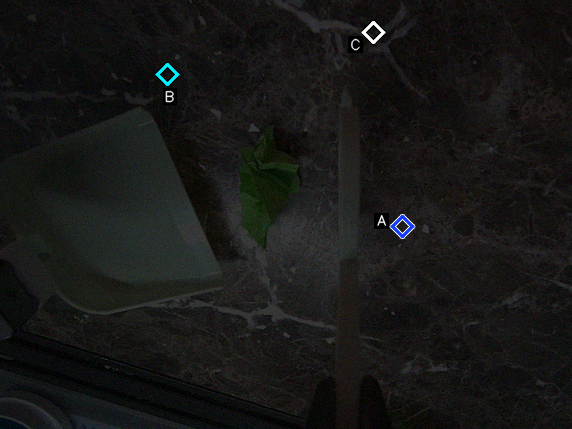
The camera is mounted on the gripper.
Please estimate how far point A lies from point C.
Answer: around 13.0 cm
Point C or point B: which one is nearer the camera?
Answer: point C
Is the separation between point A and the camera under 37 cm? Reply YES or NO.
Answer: YES
